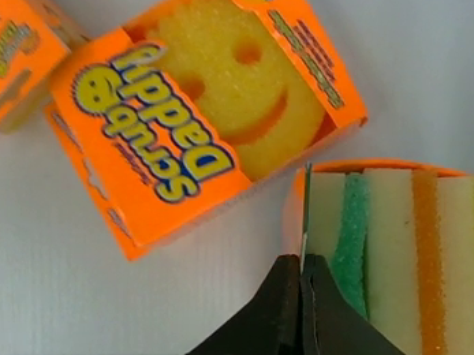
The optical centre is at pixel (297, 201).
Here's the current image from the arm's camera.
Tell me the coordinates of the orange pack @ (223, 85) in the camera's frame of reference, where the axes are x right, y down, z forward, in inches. [-1.5, -2.3, 10.5]
